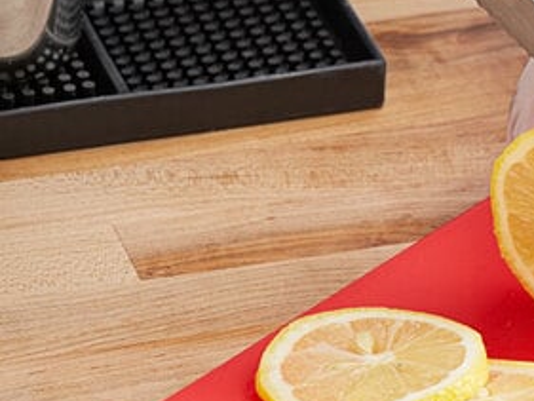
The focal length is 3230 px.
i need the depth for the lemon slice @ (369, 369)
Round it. approx. 84 centimetres
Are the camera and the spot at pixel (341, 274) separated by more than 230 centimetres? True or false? false
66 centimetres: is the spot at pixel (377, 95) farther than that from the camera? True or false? true
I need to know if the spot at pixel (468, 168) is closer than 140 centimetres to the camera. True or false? true
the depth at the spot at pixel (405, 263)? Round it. approx. 91 centimetres
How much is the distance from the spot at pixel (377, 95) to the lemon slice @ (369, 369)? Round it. approx. 16 centimetres
